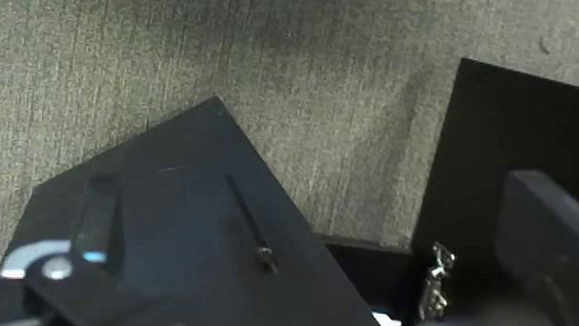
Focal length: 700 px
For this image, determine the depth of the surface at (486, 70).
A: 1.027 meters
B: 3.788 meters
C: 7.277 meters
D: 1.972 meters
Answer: A
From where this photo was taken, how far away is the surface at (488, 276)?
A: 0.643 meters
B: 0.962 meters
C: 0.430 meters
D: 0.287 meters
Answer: B
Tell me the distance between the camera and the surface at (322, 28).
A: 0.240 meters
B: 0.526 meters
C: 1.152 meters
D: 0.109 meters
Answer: C
